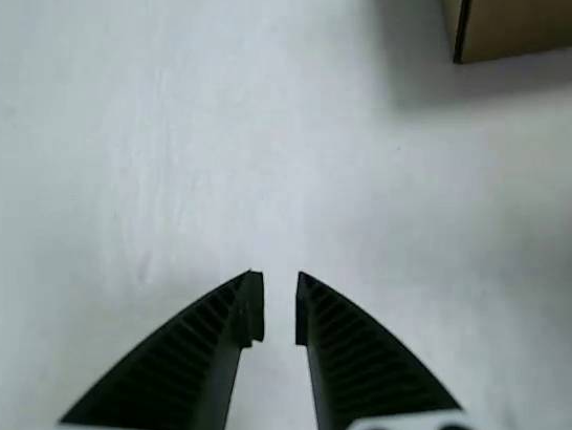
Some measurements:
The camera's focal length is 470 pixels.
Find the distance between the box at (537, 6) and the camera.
0.172 m or so.
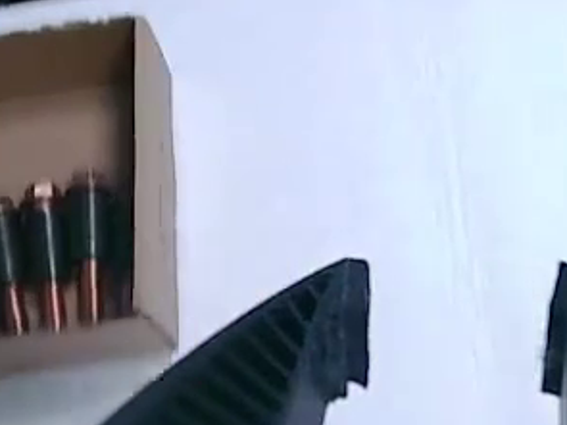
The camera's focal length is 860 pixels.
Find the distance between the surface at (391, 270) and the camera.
0.384 m or so.
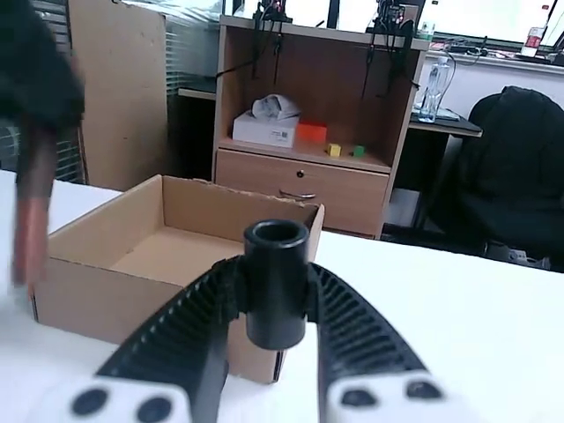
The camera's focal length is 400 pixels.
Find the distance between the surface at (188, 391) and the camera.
0.083 m or so.
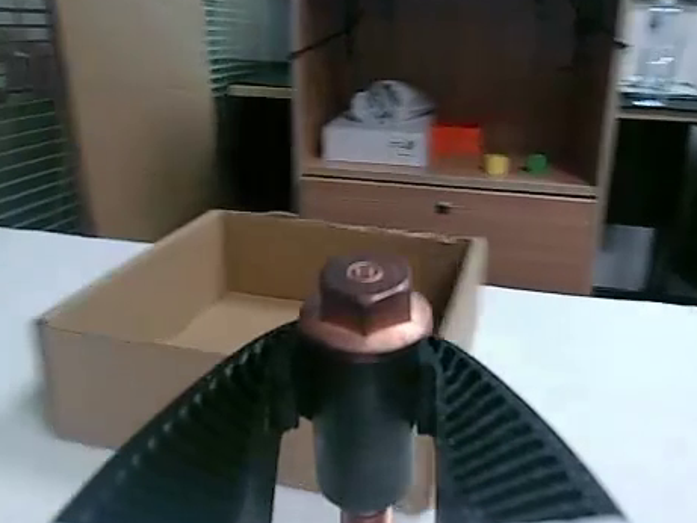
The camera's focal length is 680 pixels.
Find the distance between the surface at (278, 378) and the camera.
0.117 m or so.
